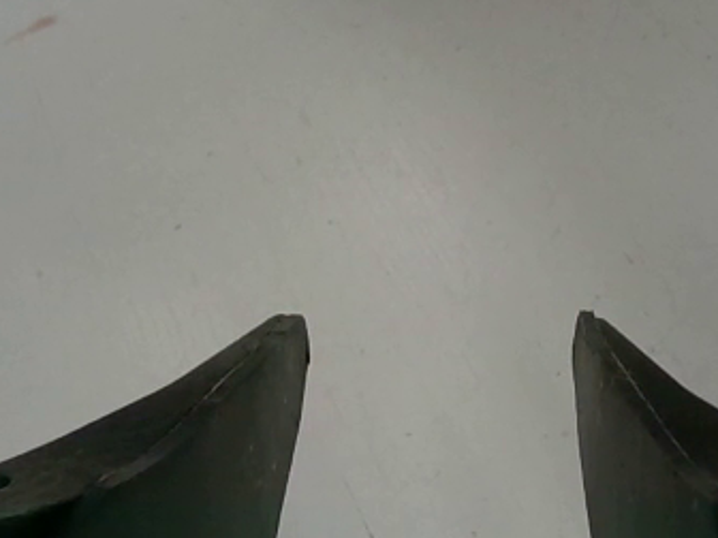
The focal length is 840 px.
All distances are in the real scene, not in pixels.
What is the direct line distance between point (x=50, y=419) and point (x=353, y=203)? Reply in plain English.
~155 millimeters
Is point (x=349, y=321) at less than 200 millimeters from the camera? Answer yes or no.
no
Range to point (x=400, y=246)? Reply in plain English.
It's 365 millimeters away.
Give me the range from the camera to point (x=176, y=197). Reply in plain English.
I'd estimate 406 millimeters.
